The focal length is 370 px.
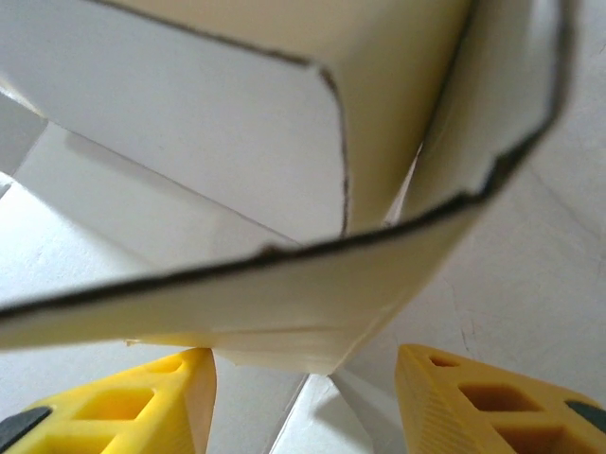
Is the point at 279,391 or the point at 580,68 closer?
the point at 279,391

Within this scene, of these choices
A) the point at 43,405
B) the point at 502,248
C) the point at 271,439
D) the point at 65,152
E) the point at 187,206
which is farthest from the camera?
the point at 65,152

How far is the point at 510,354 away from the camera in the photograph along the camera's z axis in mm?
147

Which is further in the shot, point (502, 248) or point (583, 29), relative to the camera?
point (583, 29)

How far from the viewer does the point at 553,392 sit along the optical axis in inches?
2.60

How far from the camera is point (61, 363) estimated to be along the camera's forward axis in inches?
6.39

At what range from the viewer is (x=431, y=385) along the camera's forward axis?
70mm

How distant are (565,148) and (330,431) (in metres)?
0.170

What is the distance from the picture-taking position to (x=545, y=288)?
6.10 inches

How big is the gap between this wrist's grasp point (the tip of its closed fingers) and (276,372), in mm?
66

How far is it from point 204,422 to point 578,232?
0.170 m

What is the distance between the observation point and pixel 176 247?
0.589 feet

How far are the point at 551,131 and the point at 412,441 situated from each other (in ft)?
0.563

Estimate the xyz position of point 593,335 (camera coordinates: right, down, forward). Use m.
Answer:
(0.117, 0.043, 0.146)

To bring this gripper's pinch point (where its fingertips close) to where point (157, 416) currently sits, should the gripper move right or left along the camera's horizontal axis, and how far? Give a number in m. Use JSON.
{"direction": "left", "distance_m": 0.025}

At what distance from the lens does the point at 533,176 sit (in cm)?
17.5

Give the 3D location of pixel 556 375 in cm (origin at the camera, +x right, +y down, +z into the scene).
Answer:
(9.9, 5.7, 14.2)

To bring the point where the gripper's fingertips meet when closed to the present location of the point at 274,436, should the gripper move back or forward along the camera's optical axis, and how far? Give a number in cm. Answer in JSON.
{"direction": "forward", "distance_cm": 5.1}

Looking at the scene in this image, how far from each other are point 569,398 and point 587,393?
0.102 metres

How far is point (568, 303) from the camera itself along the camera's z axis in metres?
0.152

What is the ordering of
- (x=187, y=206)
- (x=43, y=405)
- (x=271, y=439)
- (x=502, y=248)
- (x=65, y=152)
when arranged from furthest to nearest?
(x=65, y=152) > (x=187, y=206) > (x=502, y=248) > (x=271, y=439) > (x=43, y=405)

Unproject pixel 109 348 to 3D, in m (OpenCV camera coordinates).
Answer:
(-0.083, 0.053, 0.163)

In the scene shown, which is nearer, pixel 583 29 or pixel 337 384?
pixel 337 384

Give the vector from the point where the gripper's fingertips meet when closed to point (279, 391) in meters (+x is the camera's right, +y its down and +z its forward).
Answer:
(-0.009, 0.031, 0.057)

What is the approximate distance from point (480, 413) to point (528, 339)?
10.9cm

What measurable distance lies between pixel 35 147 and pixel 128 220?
8.3 cm

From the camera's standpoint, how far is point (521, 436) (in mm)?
59
